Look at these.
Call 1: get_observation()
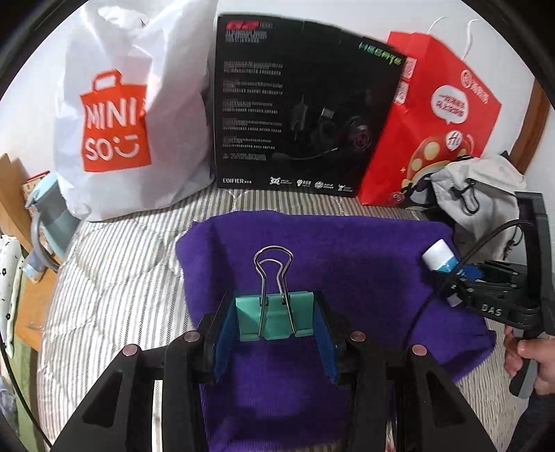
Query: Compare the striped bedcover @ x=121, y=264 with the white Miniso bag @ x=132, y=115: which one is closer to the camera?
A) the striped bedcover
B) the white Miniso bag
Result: B)
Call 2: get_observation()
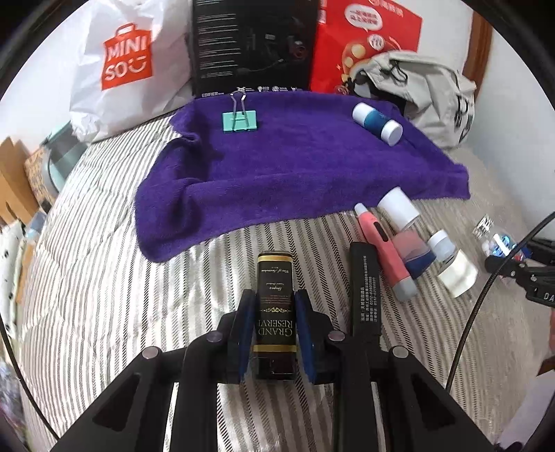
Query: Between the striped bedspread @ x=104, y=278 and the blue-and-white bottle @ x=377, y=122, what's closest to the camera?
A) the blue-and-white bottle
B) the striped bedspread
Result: B)
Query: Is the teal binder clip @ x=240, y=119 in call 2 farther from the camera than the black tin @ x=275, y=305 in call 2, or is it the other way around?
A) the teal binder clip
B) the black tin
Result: A)
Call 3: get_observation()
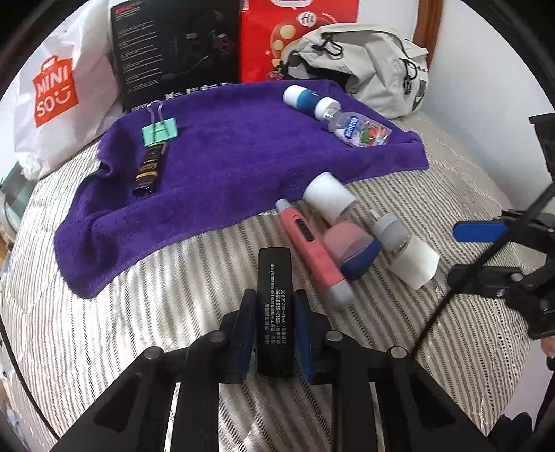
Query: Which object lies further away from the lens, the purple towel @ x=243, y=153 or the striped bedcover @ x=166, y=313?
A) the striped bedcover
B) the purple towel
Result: B)
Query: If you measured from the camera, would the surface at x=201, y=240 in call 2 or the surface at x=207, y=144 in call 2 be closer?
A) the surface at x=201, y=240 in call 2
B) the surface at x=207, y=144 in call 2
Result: A)
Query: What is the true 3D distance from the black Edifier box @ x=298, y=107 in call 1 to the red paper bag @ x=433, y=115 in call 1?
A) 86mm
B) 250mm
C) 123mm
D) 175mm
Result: D)
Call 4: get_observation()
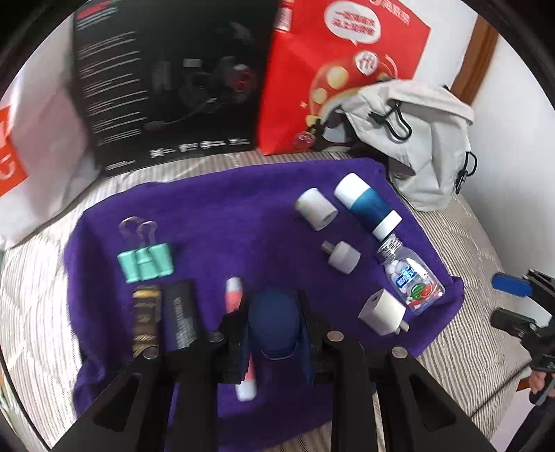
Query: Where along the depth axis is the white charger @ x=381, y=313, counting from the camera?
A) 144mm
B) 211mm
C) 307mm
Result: A)
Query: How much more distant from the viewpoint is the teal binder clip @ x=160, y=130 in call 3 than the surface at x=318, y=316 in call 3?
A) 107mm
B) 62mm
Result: A)
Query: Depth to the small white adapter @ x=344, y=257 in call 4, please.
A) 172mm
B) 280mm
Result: A)
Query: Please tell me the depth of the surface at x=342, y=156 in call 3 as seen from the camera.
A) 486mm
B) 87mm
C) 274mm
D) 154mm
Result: D)
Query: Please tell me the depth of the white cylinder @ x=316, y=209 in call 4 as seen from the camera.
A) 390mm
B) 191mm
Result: B)
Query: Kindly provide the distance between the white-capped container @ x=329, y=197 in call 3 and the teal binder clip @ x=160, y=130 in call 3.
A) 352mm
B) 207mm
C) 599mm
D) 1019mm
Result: B)
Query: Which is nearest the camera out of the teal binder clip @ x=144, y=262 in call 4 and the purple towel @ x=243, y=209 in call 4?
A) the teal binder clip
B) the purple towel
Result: A)
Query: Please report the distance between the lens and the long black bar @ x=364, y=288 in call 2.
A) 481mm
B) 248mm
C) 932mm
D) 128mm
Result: D)
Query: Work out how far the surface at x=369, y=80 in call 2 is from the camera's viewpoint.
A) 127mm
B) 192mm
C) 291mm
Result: C)
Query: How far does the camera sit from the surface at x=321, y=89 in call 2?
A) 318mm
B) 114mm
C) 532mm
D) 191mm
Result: A)
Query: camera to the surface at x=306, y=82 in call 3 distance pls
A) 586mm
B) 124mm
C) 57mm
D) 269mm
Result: D)
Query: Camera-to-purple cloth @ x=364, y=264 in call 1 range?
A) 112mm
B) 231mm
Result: B)
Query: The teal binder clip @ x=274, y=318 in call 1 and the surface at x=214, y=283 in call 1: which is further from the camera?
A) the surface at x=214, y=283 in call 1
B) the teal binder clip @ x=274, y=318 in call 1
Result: A)
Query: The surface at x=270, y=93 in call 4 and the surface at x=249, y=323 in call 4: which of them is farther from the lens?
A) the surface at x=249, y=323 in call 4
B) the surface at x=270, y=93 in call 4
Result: B)
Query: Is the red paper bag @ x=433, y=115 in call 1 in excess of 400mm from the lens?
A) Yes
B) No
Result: B)
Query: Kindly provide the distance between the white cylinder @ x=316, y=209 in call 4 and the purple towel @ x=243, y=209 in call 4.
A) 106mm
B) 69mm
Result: B)
